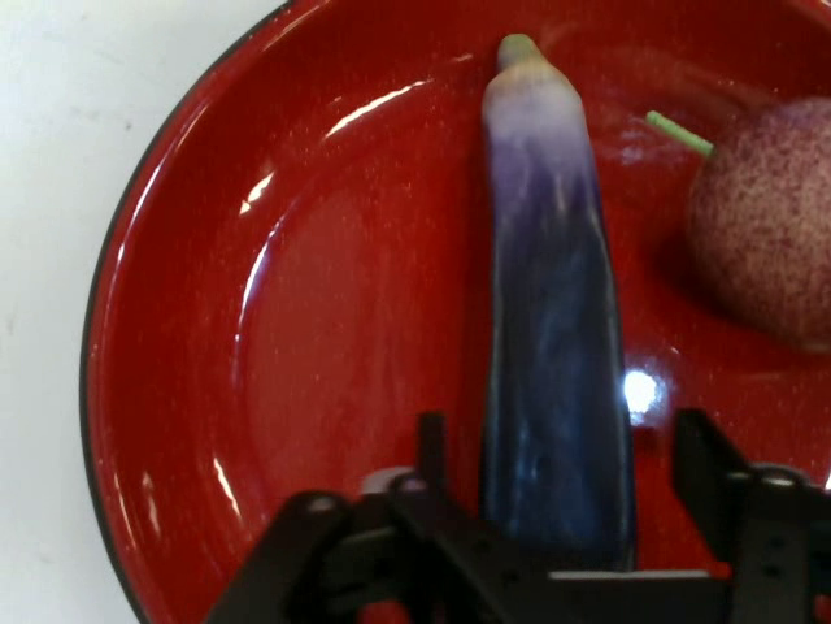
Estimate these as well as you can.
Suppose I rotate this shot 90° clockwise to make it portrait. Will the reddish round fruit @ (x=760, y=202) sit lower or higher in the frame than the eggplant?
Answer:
lower
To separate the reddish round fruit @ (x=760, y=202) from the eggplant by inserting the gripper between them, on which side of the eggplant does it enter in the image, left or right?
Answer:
right
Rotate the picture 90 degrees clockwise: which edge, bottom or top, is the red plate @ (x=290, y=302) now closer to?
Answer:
top
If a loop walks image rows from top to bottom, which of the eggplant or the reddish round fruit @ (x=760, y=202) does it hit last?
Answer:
the eggplant
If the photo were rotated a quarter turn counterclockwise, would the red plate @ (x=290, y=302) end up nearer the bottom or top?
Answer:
bottom
